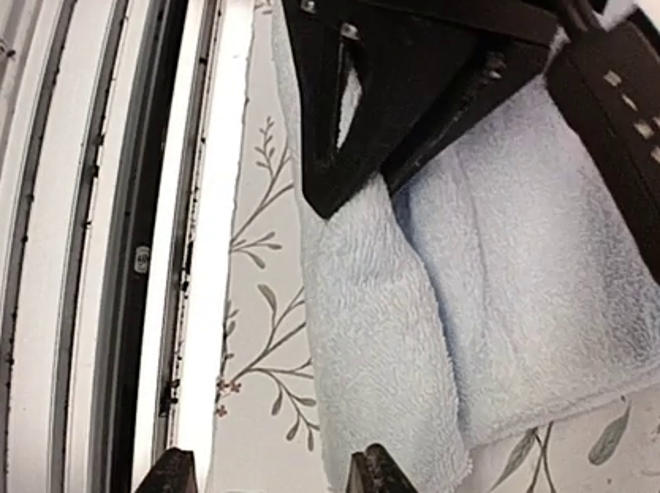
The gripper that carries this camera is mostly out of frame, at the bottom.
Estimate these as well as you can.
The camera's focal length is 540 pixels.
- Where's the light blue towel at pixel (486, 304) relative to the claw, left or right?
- right
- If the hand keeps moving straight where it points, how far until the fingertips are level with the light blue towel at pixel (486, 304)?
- 3.1 inches
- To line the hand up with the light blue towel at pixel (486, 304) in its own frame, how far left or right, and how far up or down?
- right: 3.0 inches, down: 0.9 inches
